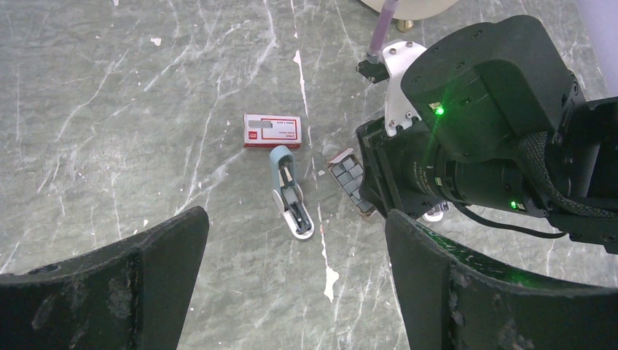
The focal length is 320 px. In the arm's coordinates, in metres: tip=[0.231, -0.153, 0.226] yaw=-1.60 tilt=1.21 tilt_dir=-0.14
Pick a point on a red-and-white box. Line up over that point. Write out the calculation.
Red-and-white box: pixel (271, 130)
Where the gripper would land: (248, 249)
Gap right in the picture: about 0.016 m
Gap up in the picture: about 0.139 m
Picture right, in the arm's axes = (cos(yaw), sin(yaw)) = (cos(-1.60), sin(-1.60)) = (-0.029, -1.000)
Picture up, in the arm's axes = (-sin(yaw), cos(yaw)) = (1.000, -0.029)
Move = gap right * picture right + gap up * picture up = 0.016 * (-0.029, -1.000) + 0.139 * (1.000, -0.029) = (0.139, -0.020) m
Goal = tip + move = (0.231, -0.153) + (0.139, -0.020) = (0.370, -0.173) m
Distance to move = sqrt(0.139^2 + (-0.020)^2) = 0.140 m
Lined up already (within 0.02 m)? 0.140 >= 0.02, so no
